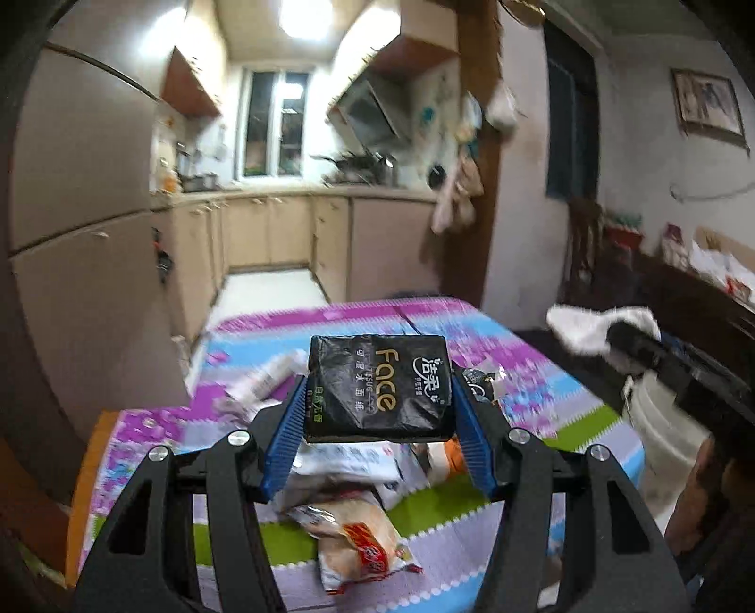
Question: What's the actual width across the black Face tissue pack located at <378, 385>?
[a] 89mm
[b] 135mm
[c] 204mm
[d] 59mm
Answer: [d]

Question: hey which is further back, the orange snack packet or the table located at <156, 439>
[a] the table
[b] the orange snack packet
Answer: [a]

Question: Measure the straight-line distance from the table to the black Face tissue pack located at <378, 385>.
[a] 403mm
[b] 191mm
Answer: [a]

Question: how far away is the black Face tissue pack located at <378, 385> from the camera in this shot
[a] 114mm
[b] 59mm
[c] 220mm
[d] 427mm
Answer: [a]

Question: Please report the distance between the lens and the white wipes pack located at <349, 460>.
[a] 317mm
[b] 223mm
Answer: [b]

